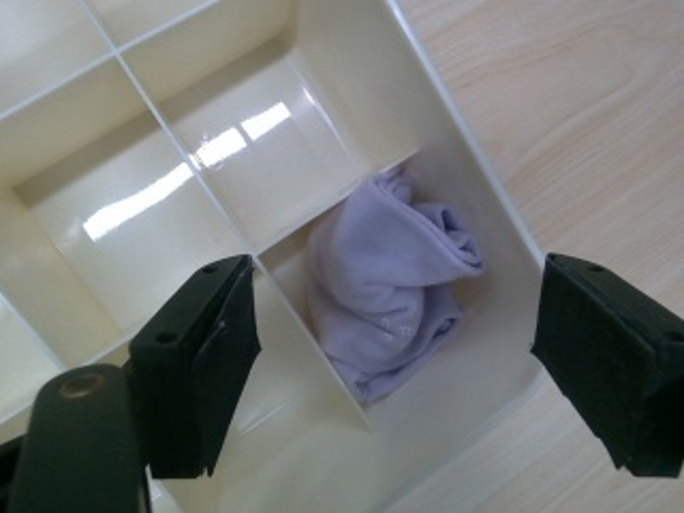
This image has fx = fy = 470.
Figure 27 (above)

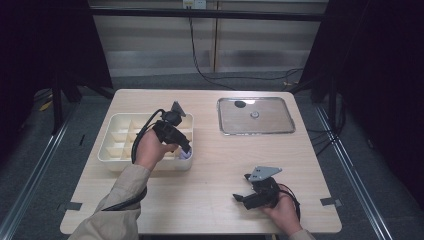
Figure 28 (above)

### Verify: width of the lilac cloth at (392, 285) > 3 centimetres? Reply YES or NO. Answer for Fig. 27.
YES

